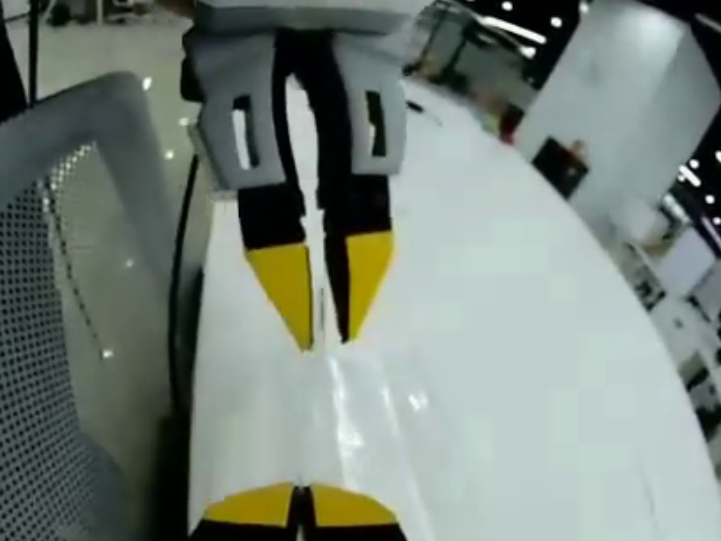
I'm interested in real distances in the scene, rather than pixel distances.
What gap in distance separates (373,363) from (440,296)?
0.467ft

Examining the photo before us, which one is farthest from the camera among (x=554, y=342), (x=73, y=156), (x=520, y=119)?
(x=520, y=119)

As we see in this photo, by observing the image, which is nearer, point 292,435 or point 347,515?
point 347,515

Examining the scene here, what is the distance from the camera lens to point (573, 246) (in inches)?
34.40

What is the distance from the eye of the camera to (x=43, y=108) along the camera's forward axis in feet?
0.373

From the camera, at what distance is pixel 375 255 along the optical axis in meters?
0.146

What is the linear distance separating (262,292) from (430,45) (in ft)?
16.802

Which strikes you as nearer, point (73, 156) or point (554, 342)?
point (73, 156)

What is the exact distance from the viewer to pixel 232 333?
0.248m

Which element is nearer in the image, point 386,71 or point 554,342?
point 386,71

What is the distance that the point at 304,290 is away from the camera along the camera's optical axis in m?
0.139

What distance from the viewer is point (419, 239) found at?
46.7 cm

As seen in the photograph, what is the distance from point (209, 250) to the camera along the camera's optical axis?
0.295m

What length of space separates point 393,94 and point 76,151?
15.5cm

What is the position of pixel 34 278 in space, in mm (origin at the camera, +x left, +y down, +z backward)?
(143, 0, -120)

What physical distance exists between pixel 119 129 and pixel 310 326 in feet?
0.525

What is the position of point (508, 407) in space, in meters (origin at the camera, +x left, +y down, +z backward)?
(-0.148, 0.128, -0.327)

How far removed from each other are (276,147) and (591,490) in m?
0.437

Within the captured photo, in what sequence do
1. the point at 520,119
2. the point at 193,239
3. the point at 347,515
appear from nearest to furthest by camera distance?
the point at 347,515 → the point at 193,239 → the point at 520,119

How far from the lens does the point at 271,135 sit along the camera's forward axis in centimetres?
12.3

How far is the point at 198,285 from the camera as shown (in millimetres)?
272

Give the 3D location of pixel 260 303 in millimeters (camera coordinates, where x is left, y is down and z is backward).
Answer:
(77, 25, -280)

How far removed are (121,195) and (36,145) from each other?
0.070 m
